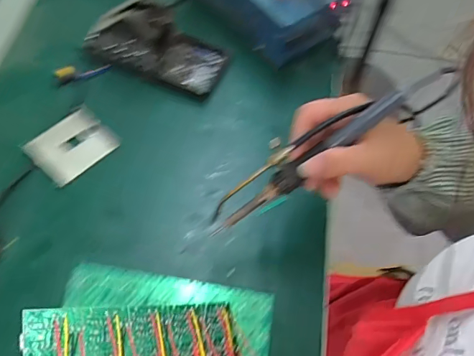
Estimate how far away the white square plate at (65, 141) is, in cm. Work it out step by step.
Opposite edges: (38, 168), (101, 122)
Physical size across the view ≈ 8.0 cm
Size in the image = sqrt((101 - 38)^2 + (168 - 122)^2) = 78 px
Focal length ≈ 440 px
Distance from the camera = focal length * physical size / size in the image = 440 * 8.0 / 78 = 45.1 cm
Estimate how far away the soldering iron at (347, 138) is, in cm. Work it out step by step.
Opposite edges: (213, 214), (454, 68)
Physical size across the view ≈ 22.2 cm
Size in the image = sqrt((454 - 213)^2 + (214 - 68)^2) = 282 px
Distance from the camera = focal length * physical size / size in the image = 440 * 22.2 / 282 = 34.6 cm
